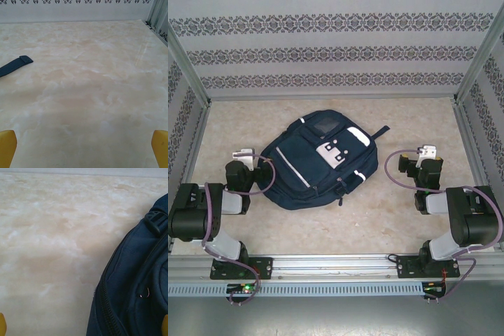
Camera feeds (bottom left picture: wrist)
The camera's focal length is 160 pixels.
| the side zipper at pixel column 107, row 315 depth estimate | 10.6 cm |
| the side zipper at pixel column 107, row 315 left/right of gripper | right |
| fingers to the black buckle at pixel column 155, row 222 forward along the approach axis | 12.7 cm |
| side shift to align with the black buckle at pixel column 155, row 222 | right 8.9 cm |
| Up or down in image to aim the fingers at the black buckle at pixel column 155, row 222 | up |
